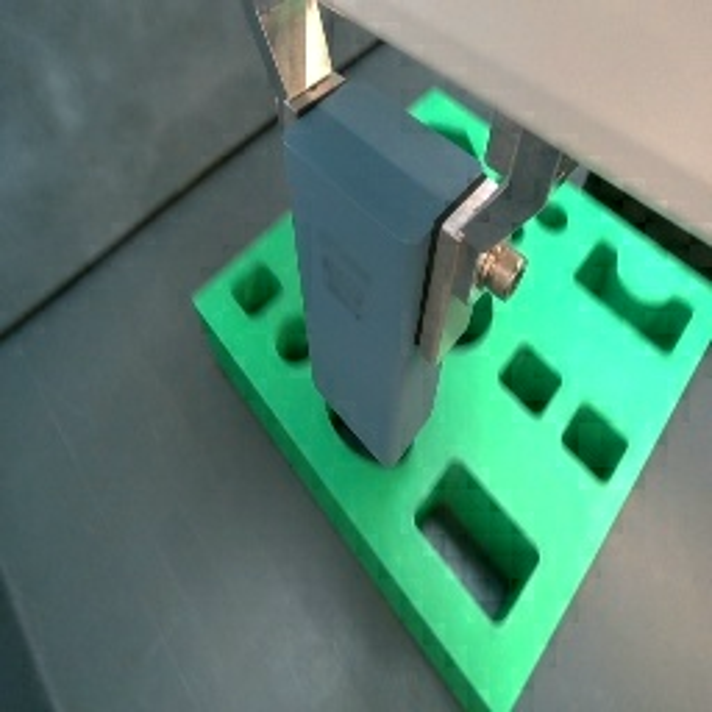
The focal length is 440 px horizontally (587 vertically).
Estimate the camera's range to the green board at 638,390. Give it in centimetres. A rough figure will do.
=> 24 cm.
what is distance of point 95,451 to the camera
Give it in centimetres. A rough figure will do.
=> 28 cm or so.
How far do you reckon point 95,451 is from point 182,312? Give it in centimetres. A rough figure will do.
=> Somewhere around 9 cm.
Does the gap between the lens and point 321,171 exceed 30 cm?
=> no
